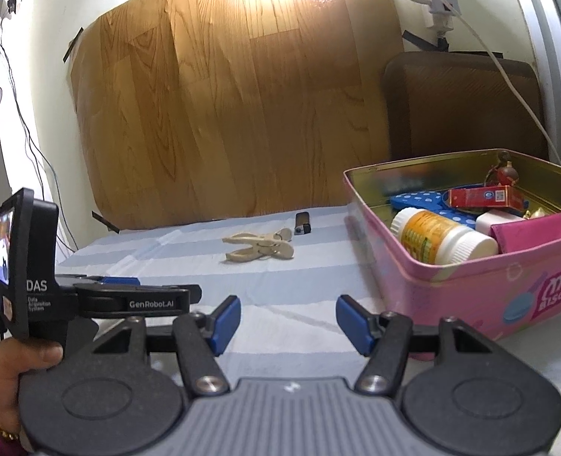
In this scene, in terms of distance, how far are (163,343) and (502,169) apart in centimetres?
37.8

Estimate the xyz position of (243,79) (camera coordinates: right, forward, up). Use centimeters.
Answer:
(-6.6, 43.8, 26.2)

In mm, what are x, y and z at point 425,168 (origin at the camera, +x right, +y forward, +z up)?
(226, 387, 95)

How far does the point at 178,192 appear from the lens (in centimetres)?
55.5

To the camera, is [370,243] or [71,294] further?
[370,243]

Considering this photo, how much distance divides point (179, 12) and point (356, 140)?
1.428 feet

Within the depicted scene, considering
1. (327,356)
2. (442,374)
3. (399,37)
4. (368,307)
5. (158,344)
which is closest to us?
(442,374)

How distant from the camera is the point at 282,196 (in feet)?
1.741

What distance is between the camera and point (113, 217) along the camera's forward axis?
626mm

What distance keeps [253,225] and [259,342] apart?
0.293 m

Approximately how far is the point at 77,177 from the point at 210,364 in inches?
30.59

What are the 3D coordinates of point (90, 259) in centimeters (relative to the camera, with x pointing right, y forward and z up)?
(-42.2, 50.6, -6.6)

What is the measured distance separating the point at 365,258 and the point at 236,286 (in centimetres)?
13.9

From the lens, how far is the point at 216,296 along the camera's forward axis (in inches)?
10.81

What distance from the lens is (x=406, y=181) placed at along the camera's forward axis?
0.398m

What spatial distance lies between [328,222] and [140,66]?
0.493 metres

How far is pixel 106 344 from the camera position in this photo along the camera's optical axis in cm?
6.7

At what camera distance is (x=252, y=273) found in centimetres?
30.8

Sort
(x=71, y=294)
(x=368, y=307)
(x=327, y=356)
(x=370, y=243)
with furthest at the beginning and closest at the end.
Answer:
(x=370, y=243) > (x=368, y=307) > (x=327, y=356) > (x=71, y=294)

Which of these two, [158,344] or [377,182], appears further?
[377,182]

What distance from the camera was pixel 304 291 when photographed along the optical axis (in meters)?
0.253

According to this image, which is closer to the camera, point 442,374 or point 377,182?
point 442,374

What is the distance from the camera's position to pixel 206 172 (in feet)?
1.730
